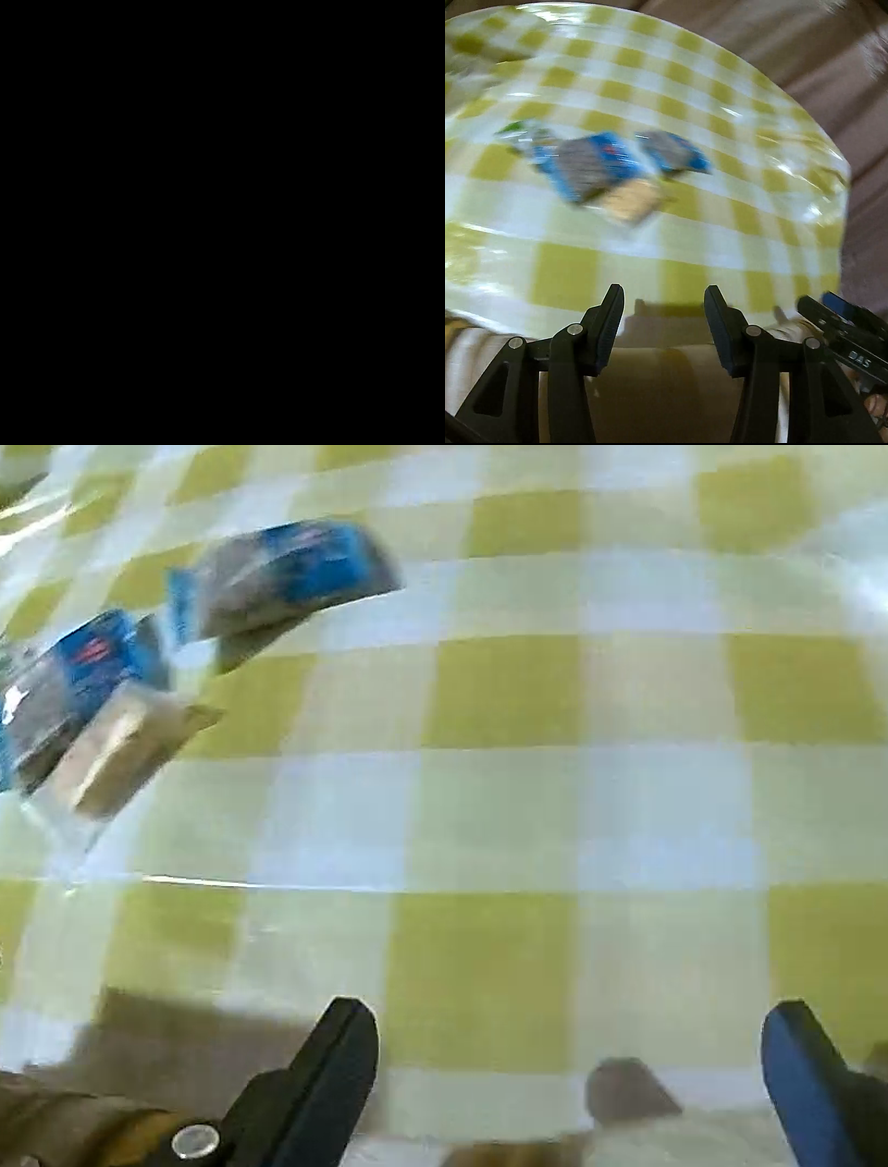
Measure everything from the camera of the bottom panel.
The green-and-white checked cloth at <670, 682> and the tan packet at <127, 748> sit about 21.3 centimetres from each other.
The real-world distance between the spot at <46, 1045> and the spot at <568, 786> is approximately 21.2 centimetres.
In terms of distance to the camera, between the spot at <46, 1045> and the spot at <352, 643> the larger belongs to the spot at <352, 643>.
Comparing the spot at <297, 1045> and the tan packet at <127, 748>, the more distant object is the tan packet at <127, 748>.
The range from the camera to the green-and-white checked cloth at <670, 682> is 22.6 centimetres.
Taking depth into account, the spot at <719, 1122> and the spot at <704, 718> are 13.3 centimetres apart.
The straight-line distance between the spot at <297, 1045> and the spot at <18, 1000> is 13.3 centimetres.
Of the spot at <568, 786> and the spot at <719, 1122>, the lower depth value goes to the spot at <719, 1122>.
